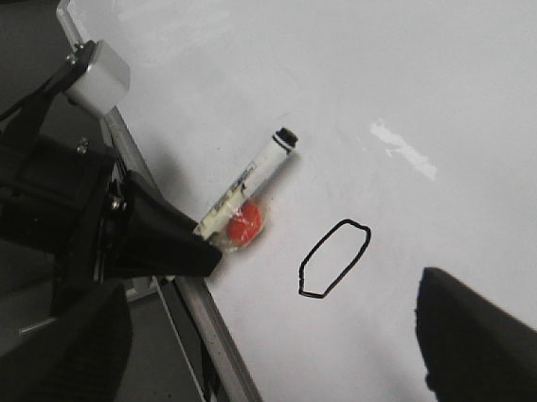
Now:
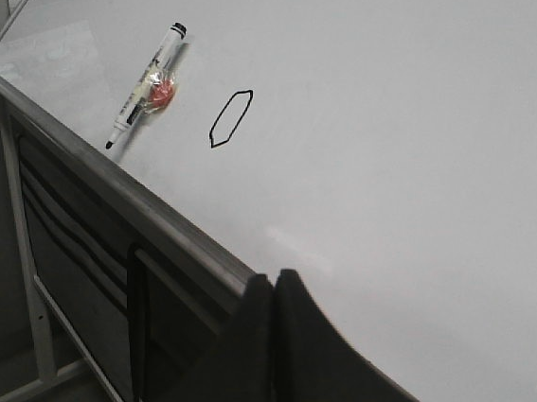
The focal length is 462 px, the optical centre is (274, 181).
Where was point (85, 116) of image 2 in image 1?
[159, 147]
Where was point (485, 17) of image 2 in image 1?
out of view
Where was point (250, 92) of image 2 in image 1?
[367, 230]
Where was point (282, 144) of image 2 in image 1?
[404, 357]
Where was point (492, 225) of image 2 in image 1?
out of view
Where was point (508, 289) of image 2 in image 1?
out of view
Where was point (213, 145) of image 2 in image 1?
[302, 291]
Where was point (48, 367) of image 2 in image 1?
[142, 280]
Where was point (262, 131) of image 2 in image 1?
[376, 314]
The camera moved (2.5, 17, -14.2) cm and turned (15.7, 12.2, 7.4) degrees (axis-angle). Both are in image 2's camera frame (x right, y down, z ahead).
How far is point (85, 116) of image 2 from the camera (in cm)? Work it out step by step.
In image 1: (159, 147)
Lens distortion: small
With the camera's turn undone = (159, 147) rotated by (-15.7, -12.2, -7.4) degrees = (47, 301)
Parallax in y = 301 - 116 = 185 px
Pixels from centre = 301 - 181 = 120 px
Depth = (focal length * move down - pixels from centre * move ahead) / parallax = (462 * 17 - 120 * (-14.2)) / 185 = (7854 - (-1704)) / 185 = 9558 / 185 = 51.7 cm
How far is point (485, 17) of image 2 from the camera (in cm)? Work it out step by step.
In image 1: out of view, so can't triangulate
Depth ~ 29.6 cm
